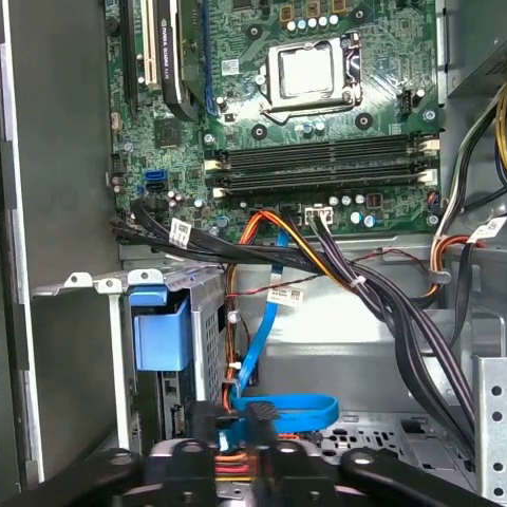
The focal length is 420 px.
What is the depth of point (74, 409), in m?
0.268
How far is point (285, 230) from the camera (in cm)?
27.4
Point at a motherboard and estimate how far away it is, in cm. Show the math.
Position in the image: (295, 108)
Edge pixels: (111, 120), (438, 120)
Size in the image = 438 - 111 = 327 px
Physical size ≈ 24.5 cm
Depth = focal length * physical size / size in the image = 420 * 24.5 / 327 = 31.5 cm
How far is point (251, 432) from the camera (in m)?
0.139
